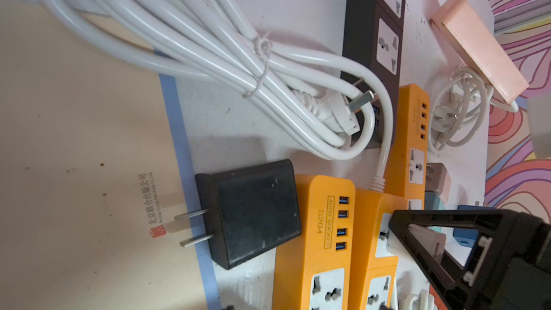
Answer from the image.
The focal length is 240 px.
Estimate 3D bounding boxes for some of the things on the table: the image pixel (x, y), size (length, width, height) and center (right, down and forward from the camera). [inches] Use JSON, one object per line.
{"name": "black power adapter", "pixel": [248, 212], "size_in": [2.3, 1.8, 1.0], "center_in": [-0.8, 1.2, 5.6]}

